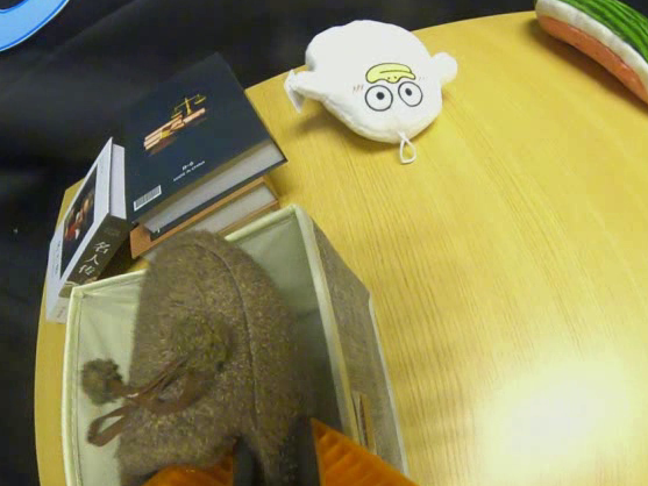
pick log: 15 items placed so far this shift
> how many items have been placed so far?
15 items have been placed so far.
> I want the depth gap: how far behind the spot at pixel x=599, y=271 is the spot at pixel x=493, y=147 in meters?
0.109 m
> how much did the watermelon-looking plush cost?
Can't tell its price from a photo.
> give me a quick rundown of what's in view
A wooden table with a fabric bin holding a fuzzy brown item with pom-poms, a few books beside it, a white plush with a cartoon face, and part of a watermelon-like item at the top right.
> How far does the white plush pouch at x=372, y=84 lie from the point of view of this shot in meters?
0.374 m
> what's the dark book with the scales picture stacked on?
another book, with an orange-brown cover
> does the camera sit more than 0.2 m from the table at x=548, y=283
yes
